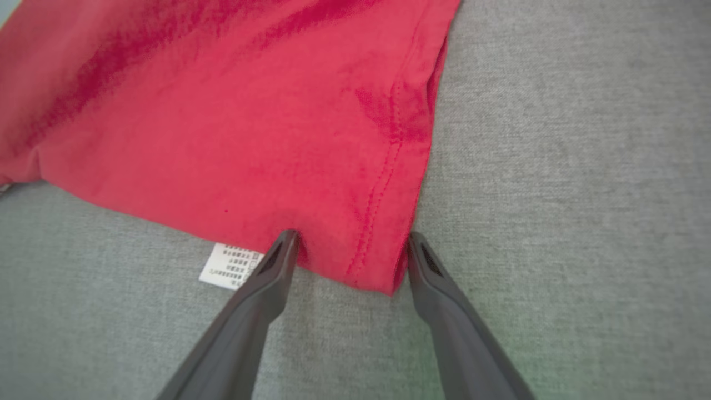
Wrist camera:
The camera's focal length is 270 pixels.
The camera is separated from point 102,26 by 140 mm.
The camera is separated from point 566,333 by 81 mm.
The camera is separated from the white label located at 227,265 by 113 mm.
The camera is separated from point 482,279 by 89 mm.
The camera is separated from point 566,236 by 88 mm.
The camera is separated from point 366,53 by 127 mm.
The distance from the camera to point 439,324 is 74 mm.
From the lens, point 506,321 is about 85 mm away.
